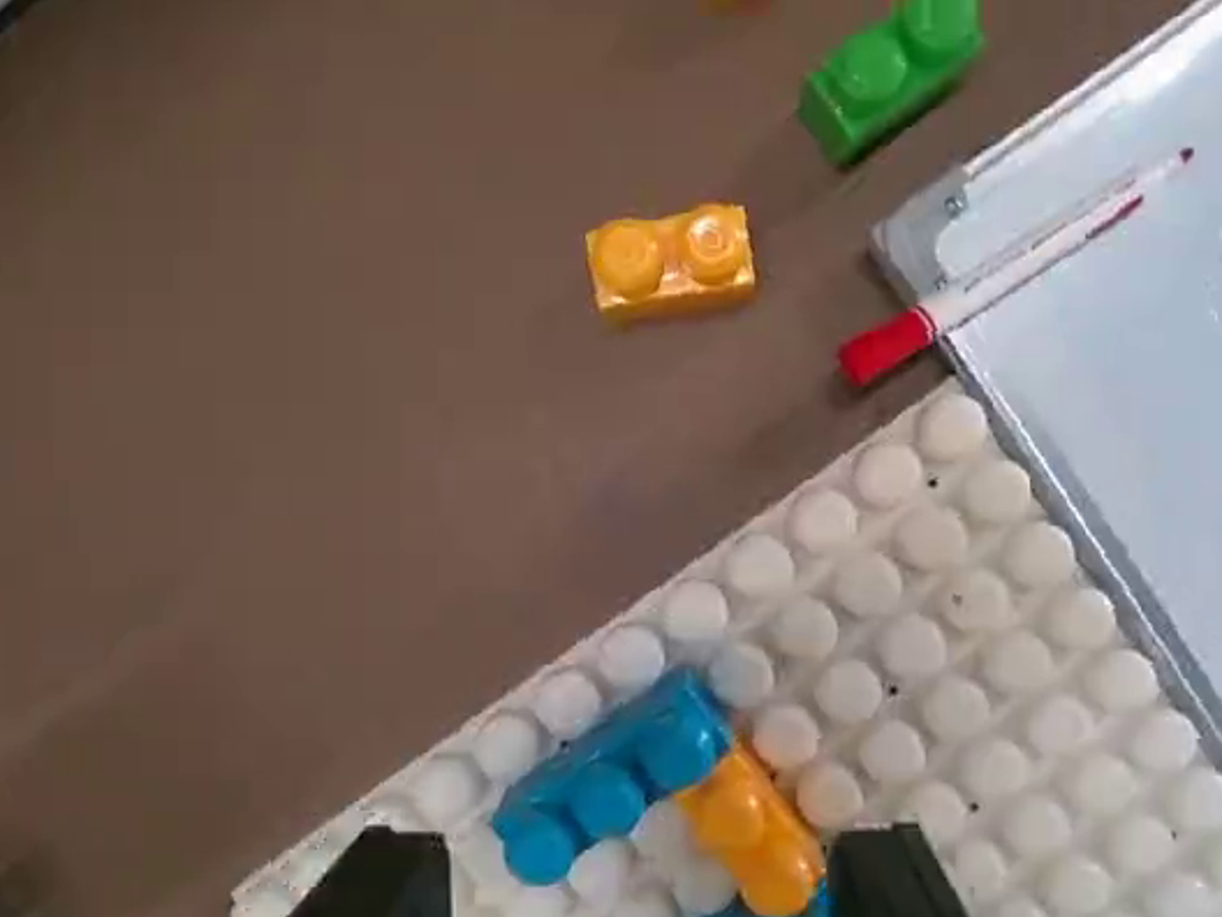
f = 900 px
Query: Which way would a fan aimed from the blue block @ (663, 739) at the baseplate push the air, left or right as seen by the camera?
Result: right
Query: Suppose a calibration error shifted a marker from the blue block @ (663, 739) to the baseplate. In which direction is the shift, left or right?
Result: right
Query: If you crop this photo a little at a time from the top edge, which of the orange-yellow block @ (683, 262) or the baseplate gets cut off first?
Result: the orange-yellow block
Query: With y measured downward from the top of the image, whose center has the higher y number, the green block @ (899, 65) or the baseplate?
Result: the baseplate
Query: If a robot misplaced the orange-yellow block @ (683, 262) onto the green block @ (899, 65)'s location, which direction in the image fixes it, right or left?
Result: left
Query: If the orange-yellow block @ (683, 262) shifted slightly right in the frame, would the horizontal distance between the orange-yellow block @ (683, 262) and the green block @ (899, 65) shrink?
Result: yes
